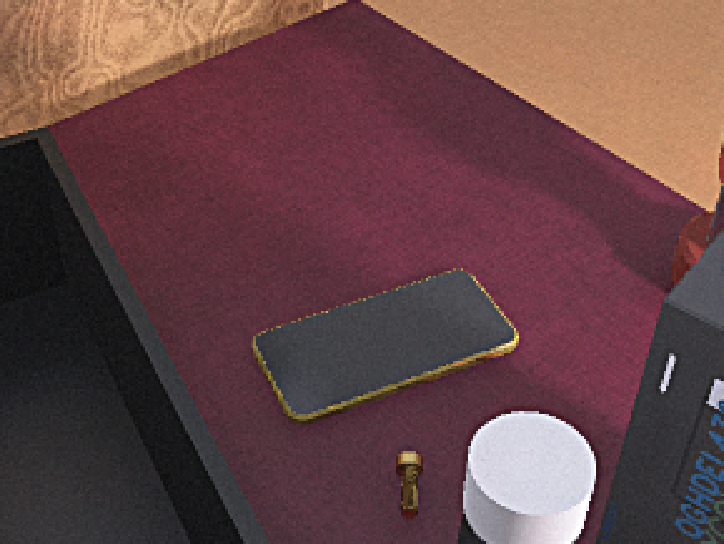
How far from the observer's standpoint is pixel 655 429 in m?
0.322

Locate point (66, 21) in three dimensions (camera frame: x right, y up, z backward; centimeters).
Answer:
(-23.3, 19.8, -88.0)

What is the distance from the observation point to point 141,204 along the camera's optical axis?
793 mm

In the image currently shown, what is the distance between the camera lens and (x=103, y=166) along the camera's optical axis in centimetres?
82.3

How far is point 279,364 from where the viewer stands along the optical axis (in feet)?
2.215

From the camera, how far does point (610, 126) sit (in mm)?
1928

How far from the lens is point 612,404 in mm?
668

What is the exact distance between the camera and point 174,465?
22.06 inches

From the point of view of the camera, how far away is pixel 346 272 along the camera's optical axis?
74.7 cm

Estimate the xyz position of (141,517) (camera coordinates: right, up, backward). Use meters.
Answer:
(-0.117, -0.130, -0.602)

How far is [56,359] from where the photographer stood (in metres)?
0.682
